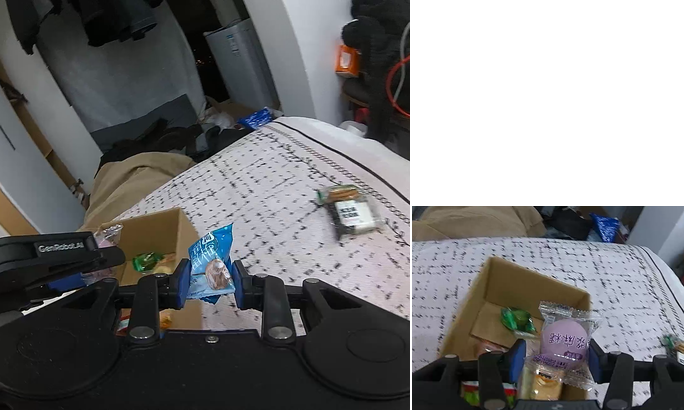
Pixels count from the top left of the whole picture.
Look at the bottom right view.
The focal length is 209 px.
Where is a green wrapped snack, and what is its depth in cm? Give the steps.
Pixel: (516, 319)
Endpoints: (501, 317), (532, 322)
Size in the image = sqrt((532 - 501)^2 + (322 - 317)^2) = 31 px
Real size: about 4.7 cm
Depth = focal length * real size / size in the image = 209 * 4.7 / 31 = 31.7 cm
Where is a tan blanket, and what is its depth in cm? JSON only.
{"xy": [480, 216], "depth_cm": 55.8}
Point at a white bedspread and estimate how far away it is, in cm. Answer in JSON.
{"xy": [614, 280], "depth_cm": 46.7}
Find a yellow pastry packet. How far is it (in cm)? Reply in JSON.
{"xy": [540, 383], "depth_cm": 22.2}
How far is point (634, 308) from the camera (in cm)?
42.5
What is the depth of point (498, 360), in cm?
9.7
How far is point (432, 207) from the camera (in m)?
0.633
